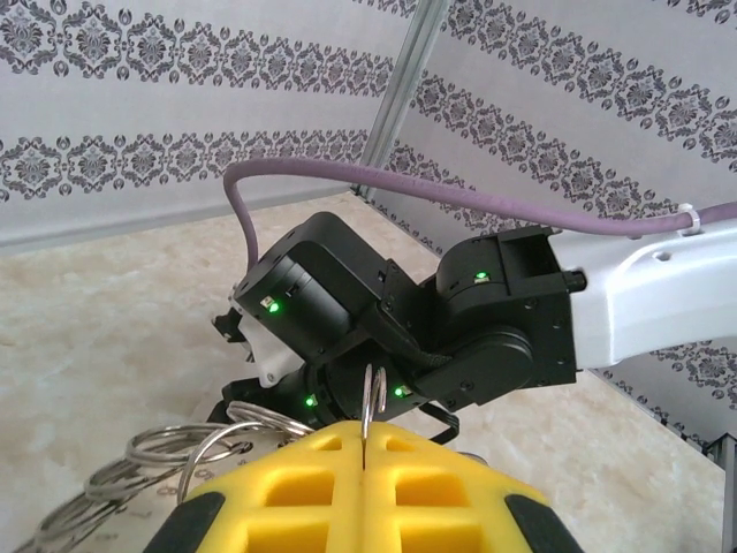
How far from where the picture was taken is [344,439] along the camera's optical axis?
0.08 m

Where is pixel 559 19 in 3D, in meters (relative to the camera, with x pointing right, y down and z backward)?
(0.288, -0.380, -0.652)

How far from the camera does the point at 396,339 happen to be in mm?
224

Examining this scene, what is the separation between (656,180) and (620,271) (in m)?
0.54

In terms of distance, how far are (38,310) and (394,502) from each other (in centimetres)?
47.2

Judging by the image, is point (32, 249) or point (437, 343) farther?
point (32, 249)

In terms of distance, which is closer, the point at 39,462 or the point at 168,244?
the point at 39,462

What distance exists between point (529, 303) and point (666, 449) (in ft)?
1.74

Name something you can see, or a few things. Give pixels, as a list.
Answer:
- keyring [371, 398]

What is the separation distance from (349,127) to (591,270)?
0.68 m

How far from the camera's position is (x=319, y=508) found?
2.41 inches

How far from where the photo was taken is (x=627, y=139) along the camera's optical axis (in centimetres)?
63.8

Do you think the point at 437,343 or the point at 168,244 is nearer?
the point at 437,343

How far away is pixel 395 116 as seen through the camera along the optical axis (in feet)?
2.78

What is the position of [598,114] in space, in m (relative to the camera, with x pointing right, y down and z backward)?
(0.345, -0.241, -0.652)

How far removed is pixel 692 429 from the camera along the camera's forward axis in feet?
2.21

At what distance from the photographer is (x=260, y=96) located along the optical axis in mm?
634

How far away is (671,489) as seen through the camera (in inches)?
20.57
